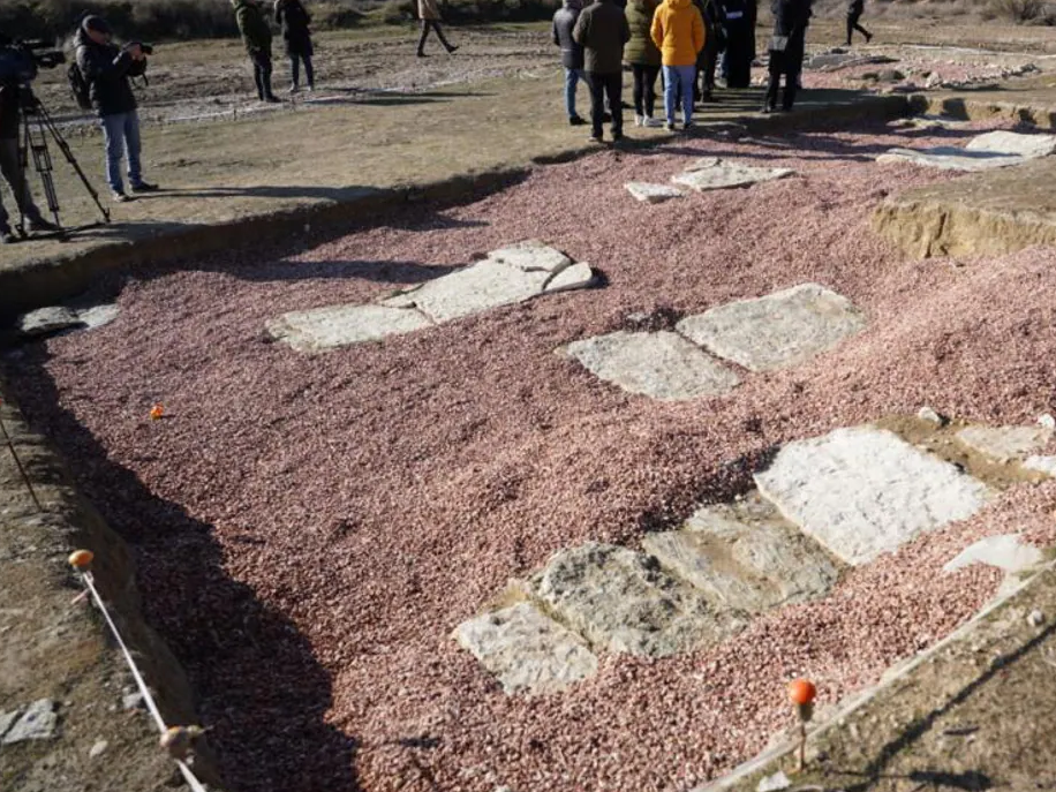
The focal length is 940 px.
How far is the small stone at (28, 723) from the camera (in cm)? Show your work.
Opposite edges: (6, 733), (55, 733)
True span ~ 14.0 cm
Apparent span = 55 - 6 = 49 px
Depth = focal length * true span / apparent span = 940 * 14.0 / 49 = 268.6 cm
